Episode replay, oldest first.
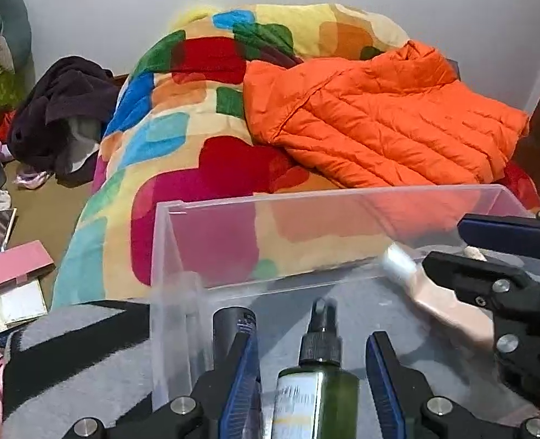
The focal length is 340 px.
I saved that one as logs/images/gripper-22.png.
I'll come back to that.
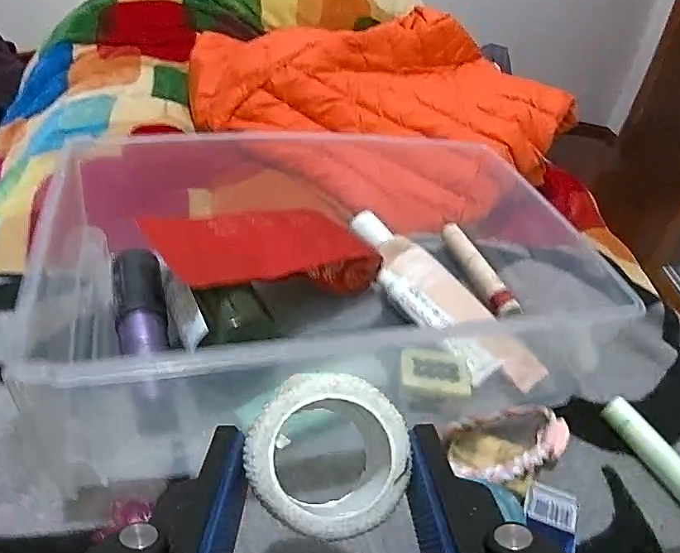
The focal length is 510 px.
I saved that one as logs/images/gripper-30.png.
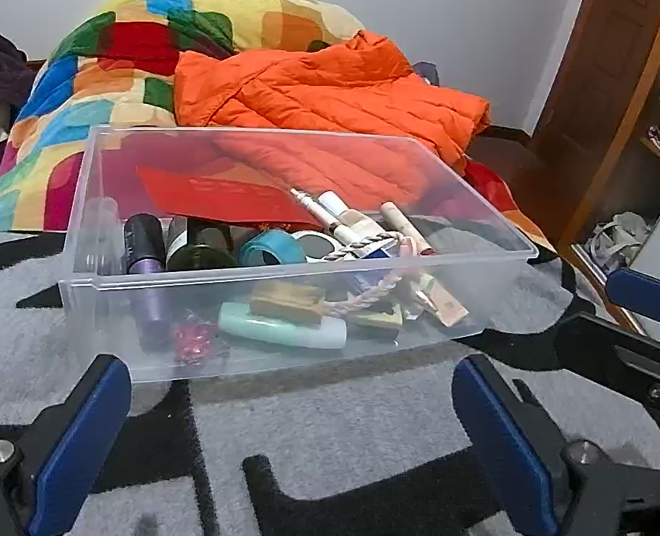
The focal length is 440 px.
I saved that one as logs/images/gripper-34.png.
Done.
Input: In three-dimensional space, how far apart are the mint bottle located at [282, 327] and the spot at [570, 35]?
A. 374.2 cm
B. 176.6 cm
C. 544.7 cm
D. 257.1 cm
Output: D. 257.1 cm
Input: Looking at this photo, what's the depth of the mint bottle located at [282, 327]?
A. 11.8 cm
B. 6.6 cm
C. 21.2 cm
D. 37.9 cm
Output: C. 21.2 cm
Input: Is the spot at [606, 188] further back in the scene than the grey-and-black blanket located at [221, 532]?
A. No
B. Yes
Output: B. Yes
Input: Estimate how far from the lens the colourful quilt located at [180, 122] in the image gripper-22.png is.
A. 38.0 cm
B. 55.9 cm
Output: B. 55.9 cm
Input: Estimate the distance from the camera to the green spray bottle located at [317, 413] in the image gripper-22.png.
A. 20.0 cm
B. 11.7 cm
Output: B. 11.7 cm
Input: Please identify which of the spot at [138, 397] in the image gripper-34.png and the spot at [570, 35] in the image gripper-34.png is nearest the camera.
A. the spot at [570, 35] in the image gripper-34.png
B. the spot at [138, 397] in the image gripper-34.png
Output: B. the spot at [138, 397] in the image gripper-34.png
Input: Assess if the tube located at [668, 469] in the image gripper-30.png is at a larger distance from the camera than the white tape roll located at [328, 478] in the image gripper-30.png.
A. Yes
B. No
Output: A. Yes
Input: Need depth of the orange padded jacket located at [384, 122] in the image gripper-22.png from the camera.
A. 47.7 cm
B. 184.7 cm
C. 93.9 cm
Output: A. 47.7 cm
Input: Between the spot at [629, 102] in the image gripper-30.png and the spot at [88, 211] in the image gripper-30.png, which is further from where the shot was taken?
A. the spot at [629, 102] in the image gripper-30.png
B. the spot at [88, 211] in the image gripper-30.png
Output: A. the spot at [629, 102] in the image gripper-30.png
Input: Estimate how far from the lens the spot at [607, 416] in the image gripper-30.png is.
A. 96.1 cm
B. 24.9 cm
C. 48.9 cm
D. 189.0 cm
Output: B. 24.9 cm
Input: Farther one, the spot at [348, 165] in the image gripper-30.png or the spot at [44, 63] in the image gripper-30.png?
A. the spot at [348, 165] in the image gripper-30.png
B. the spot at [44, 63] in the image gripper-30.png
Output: B. the spot at [44, 63] in the image gripper-30.png
